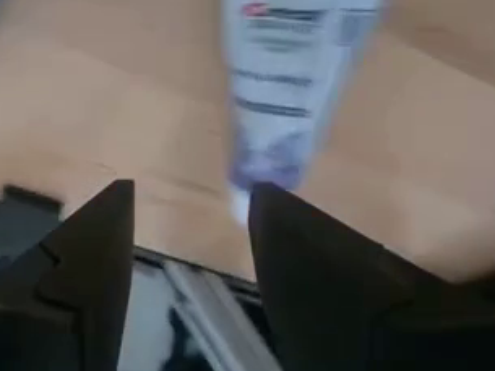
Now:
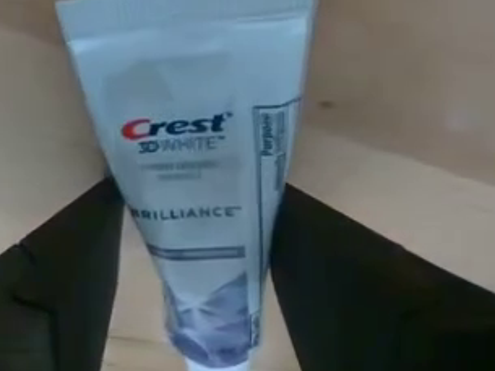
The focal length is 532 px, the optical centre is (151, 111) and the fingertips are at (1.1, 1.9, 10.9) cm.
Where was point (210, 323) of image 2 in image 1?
[269, 163]
